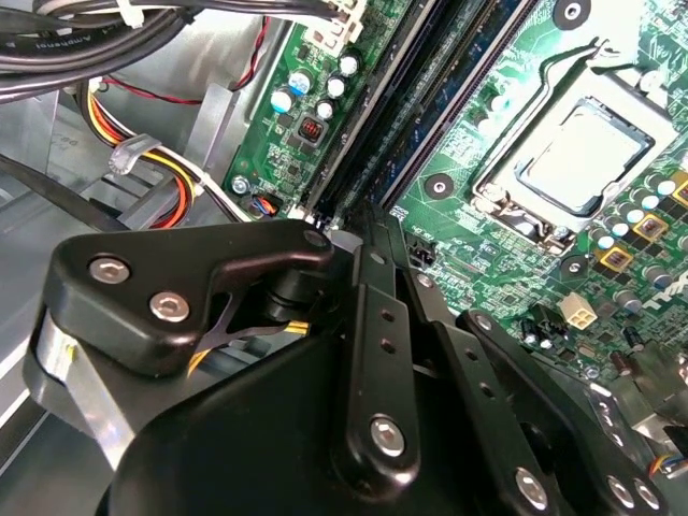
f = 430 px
**Please work out how wide the processor socket near (588, 133) is.**
0.052 meters.

**Please determine how far apart the green board near (488, 269) and the processor socket near (588, 133) are.**
0.070 meters.

**Which has the larger depth value, the green board near (488, 269) or the processor socket near (588, 133)?**
The green board.

